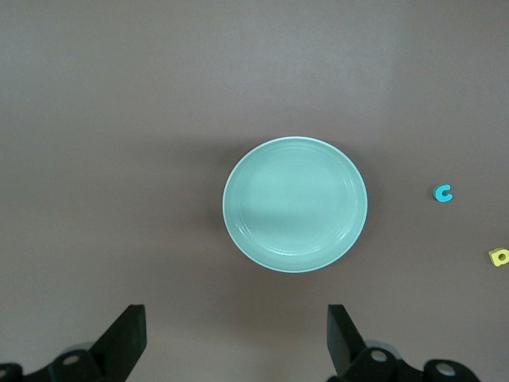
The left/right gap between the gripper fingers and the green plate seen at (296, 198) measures 6.6 centimetres to the right.
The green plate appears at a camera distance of 44.1 centimetres.
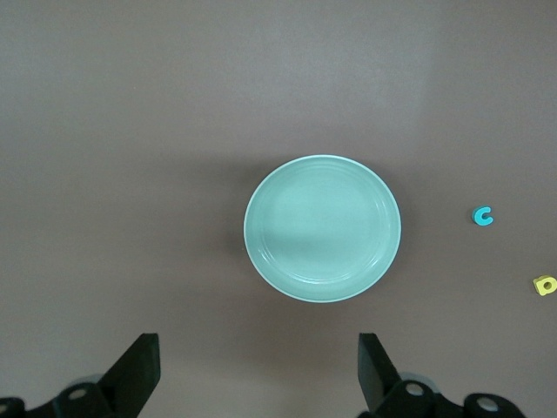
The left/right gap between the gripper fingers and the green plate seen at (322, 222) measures 6.4 centimetres to the right.
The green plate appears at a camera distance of 44.5 centimetres.
